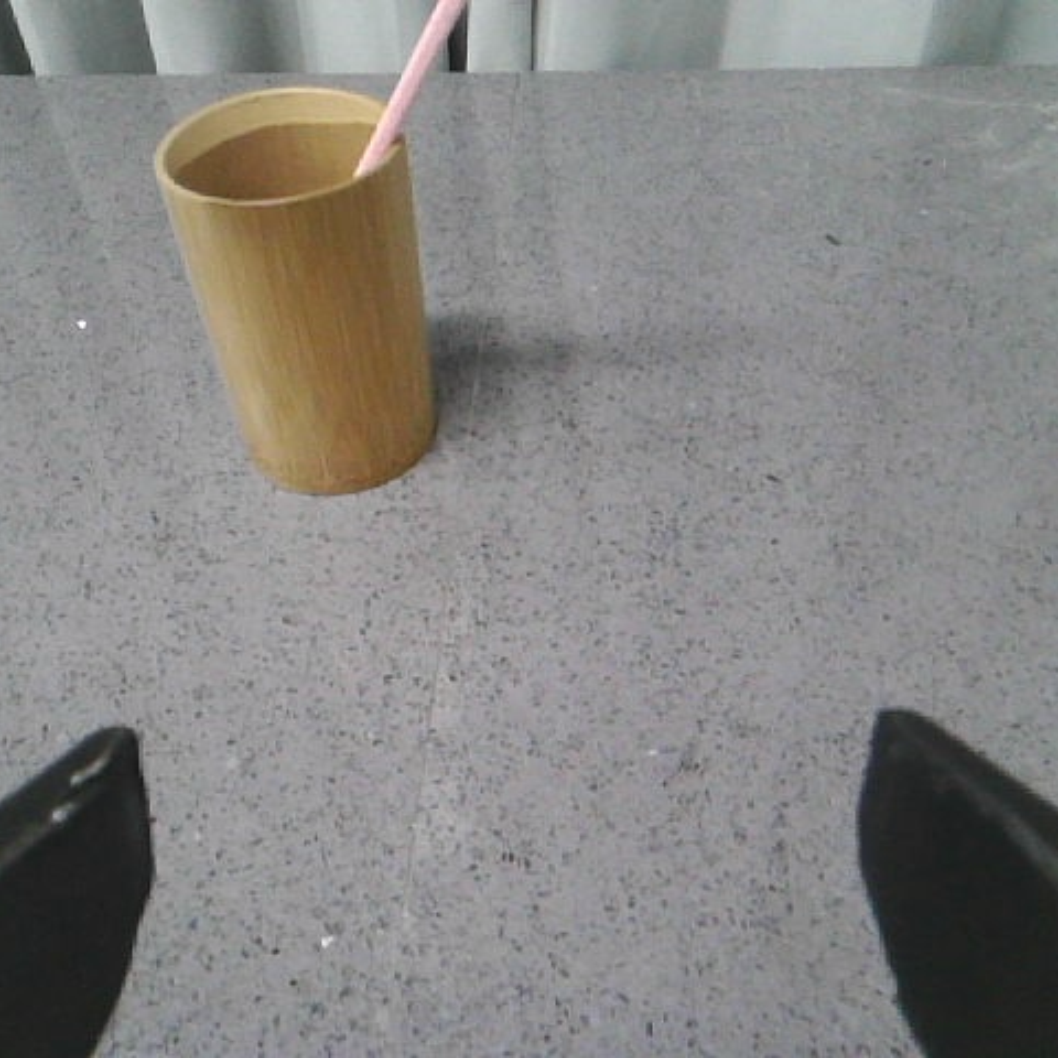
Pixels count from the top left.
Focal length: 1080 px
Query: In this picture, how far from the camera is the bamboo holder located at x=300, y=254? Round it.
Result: The camera is separated from the bamboo holder located at x=300, y=254 by 0.35 m.
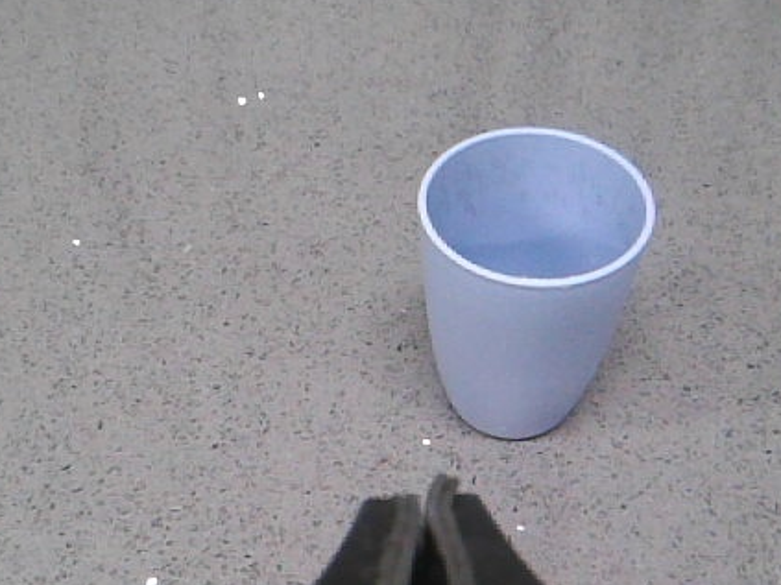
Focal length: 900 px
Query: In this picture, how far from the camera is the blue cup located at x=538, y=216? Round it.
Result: The camera is separated from the blue cup located at x=538, y=216 by 0.35 m.
